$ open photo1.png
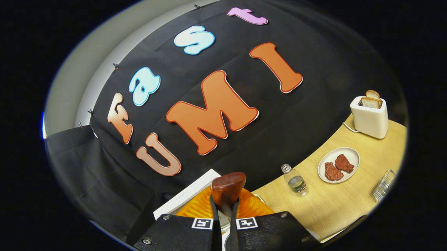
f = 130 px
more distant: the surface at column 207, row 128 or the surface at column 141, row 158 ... surface at column 141, row 158
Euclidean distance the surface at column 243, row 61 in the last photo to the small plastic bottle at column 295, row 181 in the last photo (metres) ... 0.587
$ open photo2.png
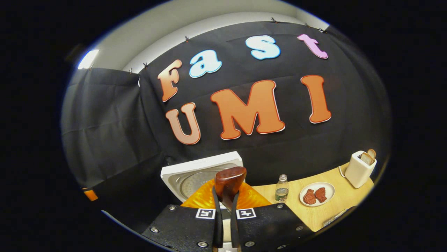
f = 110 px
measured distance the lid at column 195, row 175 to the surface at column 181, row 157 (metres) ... 0.694
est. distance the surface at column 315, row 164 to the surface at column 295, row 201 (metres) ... 0.305
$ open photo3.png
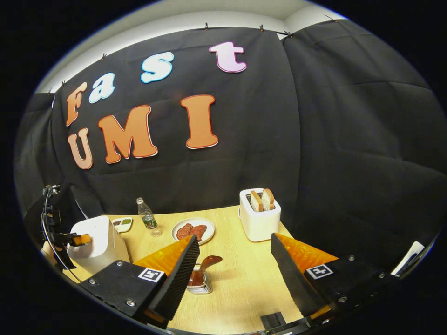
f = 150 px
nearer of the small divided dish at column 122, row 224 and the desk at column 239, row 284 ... desk
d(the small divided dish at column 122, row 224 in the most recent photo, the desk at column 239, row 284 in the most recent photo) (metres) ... 0.722
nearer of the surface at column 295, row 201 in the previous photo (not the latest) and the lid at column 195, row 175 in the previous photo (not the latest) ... lid at column 195, row 175 in the previous photo (not the latest)
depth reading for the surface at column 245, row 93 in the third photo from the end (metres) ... 0.511
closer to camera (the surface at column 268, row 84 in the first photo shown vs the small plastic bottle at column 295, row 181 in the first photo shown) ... small plastic bottle at column 295, row 181 in the first photo shown
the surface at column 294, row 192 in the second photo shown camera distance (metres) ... 0.422
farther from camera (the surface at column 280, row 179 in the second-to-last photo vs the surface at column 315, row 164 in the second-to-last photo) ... surface at column 315, row 164 in the second-to-last photo
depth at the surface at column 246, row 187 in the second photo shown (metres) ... 0.111
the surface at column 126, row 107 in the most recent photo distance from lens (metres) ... 0.604
